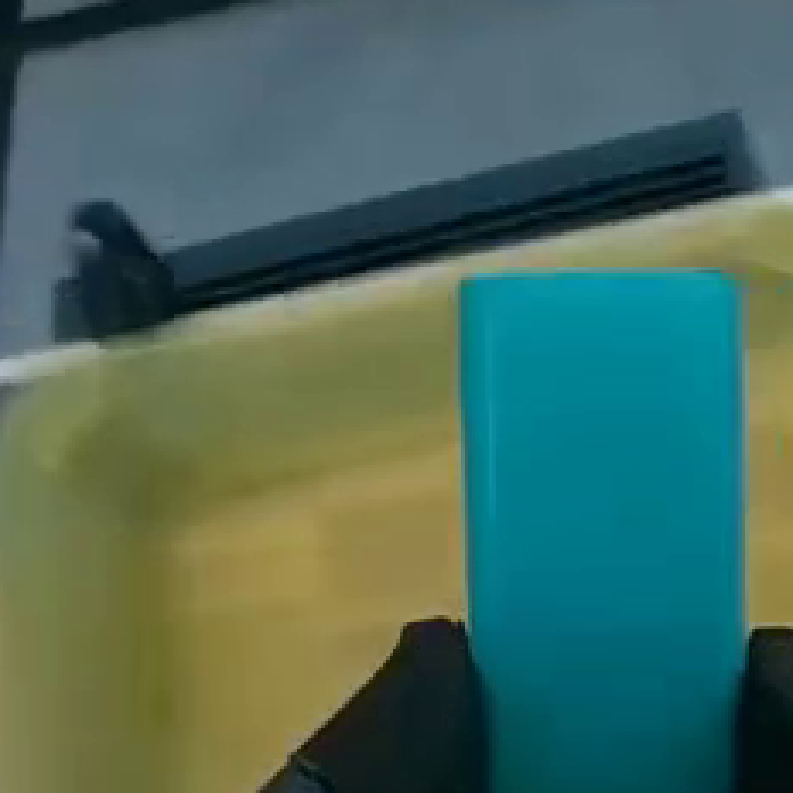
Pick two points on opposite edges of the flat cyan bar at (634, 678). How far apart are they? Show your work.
Physical size ≈ 2.2 cm
Endpoints: (480, 680), (739, 677)
Size in the image = √((739 - 480)² + (680 - 677)²) = 259 px
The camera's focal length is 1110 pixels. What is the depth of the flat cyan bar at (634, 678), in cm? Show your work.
Distance from the camera = focal length × physical size / size in the image = 1110 × 2.2 / 259 = 9.4 cm
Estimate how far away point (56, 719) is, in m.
0.23
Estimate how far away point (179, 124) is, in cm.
147.7
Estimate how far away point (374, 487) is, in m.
0.29
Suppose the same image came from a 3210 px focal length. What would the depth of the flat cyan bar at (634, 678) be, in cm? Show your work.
Distance from the camera = focal length × physical size / size in the image = 3210 × 2.2 / 259 = 27.3 cm
